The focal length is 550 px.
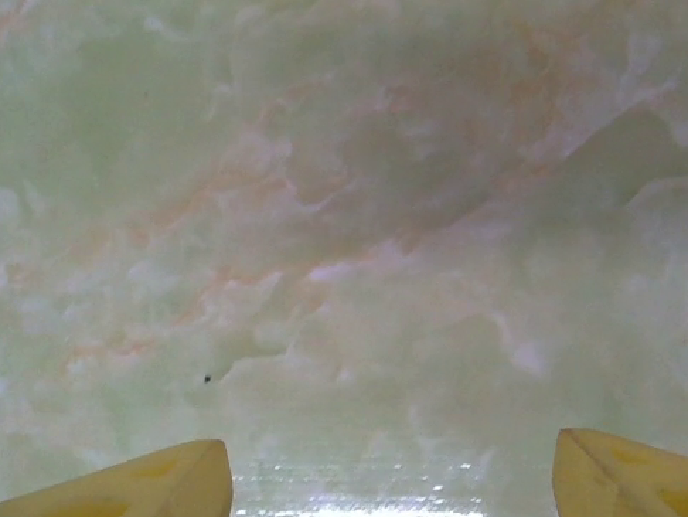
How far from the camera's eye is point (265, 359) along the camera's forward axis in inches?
7.87

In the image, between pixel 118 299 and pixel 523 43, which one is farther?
pixel 118 299

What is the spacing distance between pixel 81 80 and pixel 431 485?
19.3 centimetres

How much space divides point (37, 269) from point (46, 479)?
7.8cm

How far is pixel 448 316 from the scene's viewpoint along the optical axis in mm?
191

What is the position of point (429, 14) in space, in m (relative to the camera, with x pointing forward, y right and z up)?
(0.189, 0.030, 0.085)

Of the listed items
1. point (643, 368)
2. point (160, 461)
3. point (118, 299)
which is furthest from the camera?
point (118, 299)

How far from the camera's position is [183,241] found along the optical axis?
0.20 metres

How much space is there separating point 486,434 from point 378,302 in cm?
5.9

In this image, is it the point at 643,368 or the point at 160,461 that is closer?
the point at 160,461

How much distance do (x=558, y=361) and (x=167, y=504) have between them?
149mm

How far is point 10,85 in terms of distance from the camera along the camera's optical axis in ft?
0.69

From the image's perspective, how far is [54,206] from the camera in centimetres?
20.9

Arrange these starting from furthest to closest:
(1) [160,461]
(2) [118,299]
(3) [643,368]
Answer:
(2) [118,299] > (3) [643,368] > (1) [160,461]

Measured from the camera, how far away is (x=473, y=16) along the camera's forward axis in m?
0.19

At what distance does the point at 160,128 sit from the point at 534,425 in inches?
6.67

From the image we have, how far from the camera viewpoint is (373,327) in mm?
194

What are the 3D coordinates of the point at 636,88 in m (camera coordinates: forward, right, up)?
(0.180, 0.100, 0.058)

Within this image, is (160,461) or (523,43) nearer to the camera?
(160,461)

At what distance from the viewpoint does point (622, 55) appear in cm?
18.0

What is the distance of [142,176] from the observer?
0.20 meters

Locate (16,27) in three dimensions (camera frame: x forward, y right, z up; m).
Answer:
(0.210, -0.122, 0.086)

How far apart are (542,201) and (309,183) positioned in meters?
0.08
